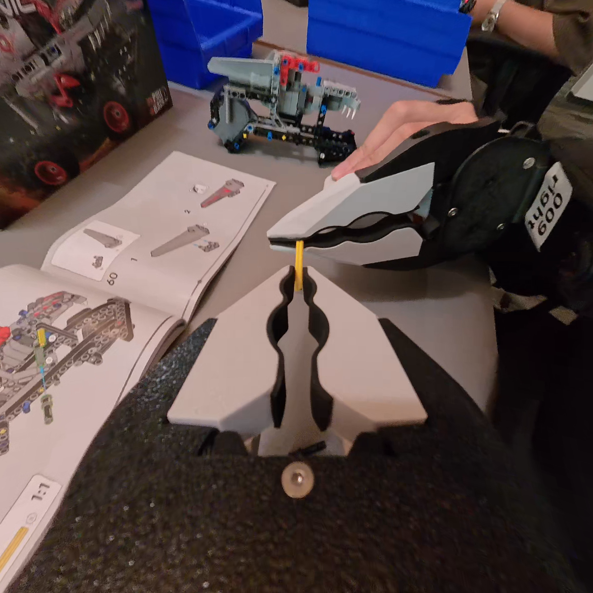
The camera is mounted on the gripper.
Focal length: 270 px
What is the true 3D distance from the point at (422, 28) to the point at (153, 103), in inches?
18.4
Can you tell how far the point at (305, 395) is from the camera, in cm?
18.8
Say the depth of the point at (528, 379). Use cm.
19.8
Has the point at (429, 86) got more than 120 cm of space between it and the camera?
No
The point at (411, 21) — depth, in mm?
451
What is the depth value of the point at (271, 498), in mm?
47
